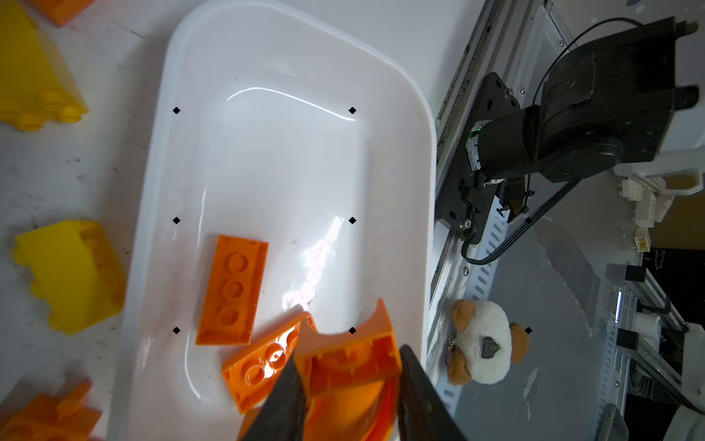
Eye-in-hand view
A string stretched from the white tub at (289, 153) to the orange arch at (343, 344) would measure 0.15 meters.
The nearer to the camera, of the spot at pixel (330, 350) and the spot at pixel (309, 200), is the spot at pixel (330, 350).
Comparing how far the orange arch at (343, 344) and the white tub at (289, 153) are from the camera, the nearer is the orange arch.
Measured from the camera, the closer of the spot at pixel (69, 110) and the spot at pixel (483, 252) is the spot at pixel (69, 110).
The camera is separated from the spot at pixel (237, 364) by 0.17 meters.
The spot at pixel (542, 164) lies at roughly 0.21 meters from the camera.
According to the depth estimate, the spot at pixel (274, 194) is 0.19 meters from the camera.
